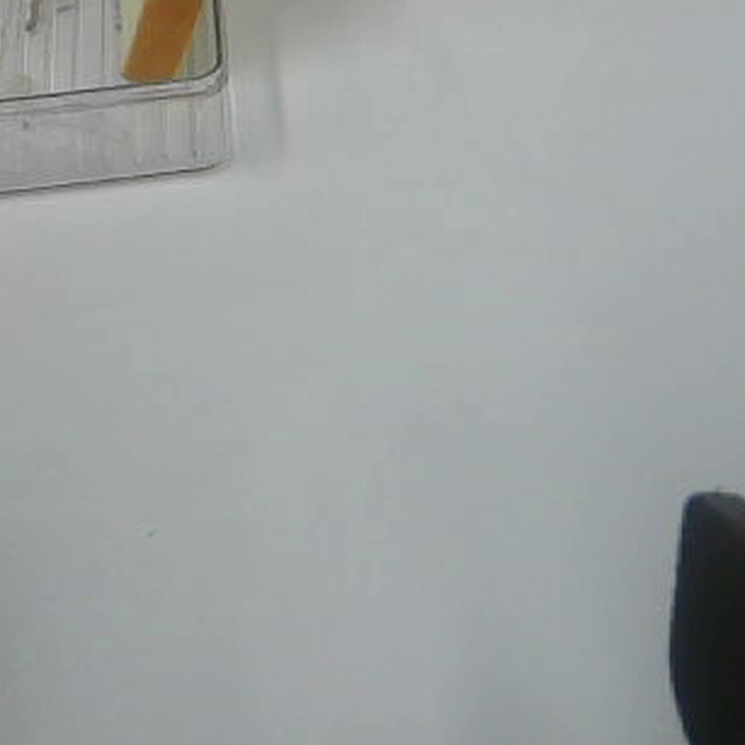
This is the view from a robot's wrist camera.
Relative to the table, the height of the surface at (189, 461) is 0 millimeters.
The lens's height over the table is 331 millimeters.
